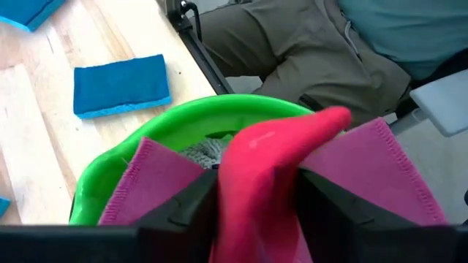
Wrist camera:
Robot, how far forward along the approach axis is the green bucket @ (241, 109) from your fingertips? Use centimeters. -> About 4.0 centimeters
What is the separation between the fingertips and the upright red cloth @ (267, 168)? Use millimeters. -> About 31 millimeters
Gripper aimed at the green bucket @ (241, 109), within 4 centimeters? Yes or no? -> Yes
